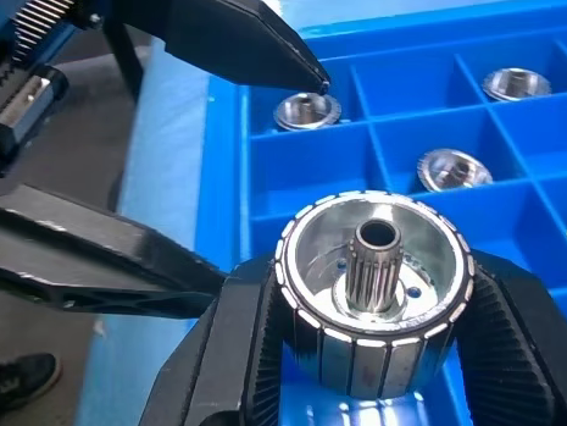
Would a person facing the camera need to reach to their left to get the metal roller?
yes
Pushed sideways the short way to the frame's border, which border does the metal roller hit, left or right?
right
